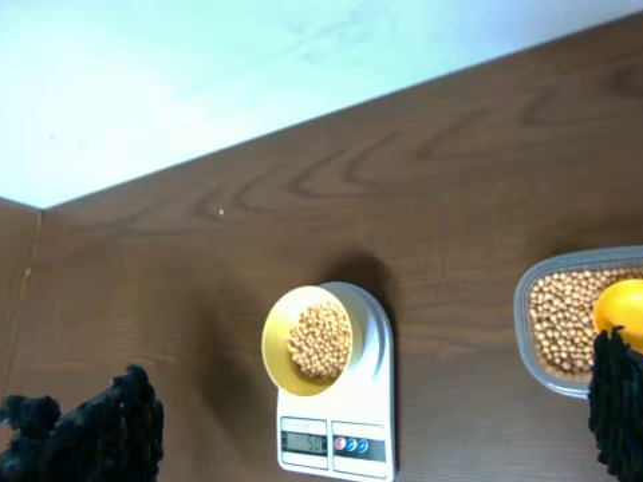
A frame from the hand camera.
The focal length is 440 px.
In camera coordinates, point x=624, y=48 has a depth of 44.0 cm.
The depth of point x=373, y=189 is 57.2 cm.
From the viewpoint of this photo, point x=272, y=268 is 63.3 cm away.
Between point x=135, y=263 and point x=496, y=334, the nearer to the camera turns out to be point x=496, y=334.
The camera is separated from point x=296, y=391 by 47.2 cm.
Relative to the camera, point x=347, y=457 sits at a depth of 48.5 cm.
